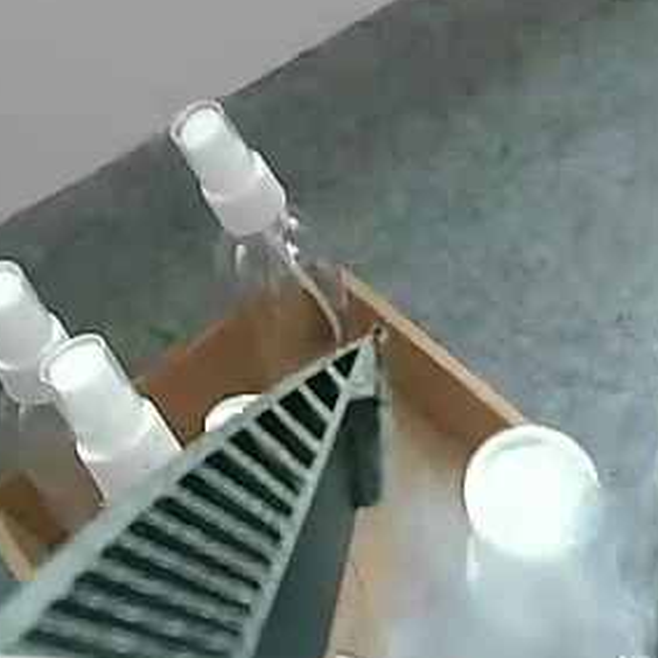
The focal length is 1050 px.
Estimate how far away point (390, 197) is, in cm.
49.3
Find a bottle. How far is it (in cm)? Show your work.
Location: (122, 439)
Opposite edges: (73, 432), (135, 391)
Size in pixels = sqrt((135 - 73)^2 + (432 - 391)^2) = 74 px
True size: about 1.8 cm
Distance from the camera = focal length * true size / size in pixels = 1050 * 1.8 / 74 = 25.5 cm
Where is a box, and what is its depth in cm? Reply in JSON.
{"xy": [444, 407], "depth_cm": 38.8}
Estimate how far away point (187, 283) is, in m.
0.472
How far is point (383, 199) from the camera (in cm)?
49.2
